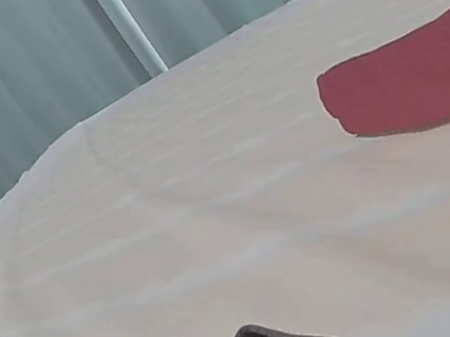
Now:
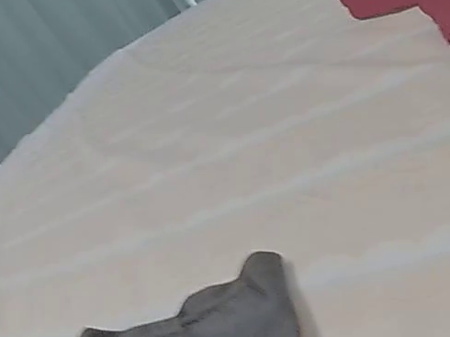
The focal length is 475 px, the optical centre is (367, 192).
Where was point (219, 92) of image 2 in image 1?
[149, 242]
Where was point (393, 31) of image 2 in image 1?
[421, 176]
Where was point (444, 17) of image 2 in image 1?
out of view
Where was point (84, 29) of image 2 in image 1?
[50, 96]
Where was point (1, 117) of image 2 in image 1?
out of view
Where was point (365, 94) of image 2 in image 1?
out of view
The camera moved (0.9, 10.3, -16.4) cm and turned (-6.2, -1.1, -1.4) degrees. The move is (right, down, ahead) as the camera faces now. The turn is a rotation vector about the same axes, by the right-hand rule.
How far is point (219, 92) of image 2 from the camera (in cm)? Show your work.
Same point in image 1: (149, 242)
Lens distortion: too large to triangulate
Depth by eye ≈ 48.9 cm
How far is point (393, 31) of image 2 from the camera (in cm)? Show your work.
Same point in image 1: (421, 176)
Lens distortion: too large to triangulate
Depth by eye ≈ 38.7 cm
